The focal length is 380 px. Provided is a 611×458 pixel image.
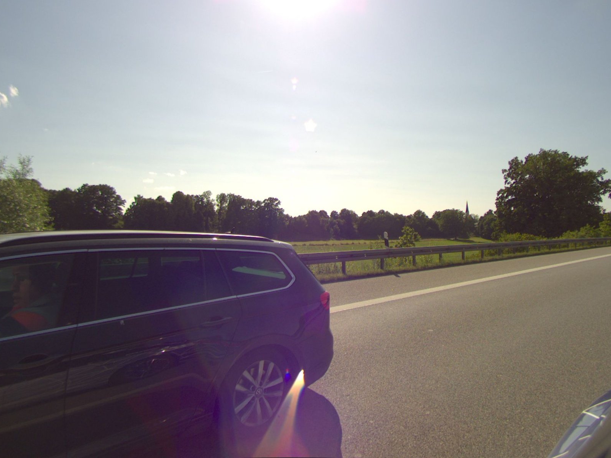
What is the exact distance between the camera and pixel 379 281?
33.3 feet

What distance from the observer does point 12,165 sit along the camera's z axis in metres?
11.6

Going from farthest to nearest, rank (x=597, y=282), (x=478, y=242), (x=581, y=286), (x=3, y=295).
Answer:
(x=478, y=242) > (x=597, y=282) > (x=581, y=286) > (x=3, y=295)

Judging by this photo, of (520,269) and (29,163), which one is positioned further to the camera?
(520,269)

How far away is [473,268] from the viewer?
13.3 metres

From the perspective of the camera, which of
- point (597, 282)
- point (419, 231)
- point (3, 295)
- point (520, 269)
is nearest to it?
point (3, 295)

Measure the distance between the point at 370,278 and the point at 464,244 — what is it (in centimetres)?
759

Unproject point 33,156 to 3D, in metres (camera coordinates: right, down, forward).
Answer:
(-8.71, -2.23, 11.77)

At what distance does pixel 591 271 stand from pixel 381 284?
8.38 meters

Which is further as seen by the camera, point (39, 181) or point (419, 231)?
point (419, 231)

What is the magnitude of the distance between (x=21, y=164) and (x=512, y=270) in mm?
16162

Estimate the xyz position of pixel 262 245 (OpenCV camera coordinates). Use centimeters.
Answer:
(-34, 13, 298)

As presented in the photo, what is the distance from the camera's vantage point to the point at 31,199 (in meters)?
10.5

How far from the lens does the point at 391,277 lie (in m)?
10.8

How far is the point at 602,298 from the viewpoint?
8183 millimetres

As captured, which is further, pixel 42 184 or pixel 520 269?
pixel 520 269

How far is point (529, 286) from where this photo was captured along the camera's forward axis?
31.6ft

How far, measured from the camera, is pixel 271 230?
12.4ft

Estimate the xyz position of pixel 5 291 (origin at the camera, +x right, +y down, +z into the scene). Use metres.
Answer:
(-2.24, 0.45, 2.74)

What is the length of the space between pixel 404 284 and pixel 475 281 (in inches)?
105

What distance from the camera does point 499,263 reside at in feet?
50.2

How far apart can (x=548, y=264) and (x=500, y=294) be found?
822 centimetres

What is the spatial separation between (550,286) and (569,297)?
5.16 ft
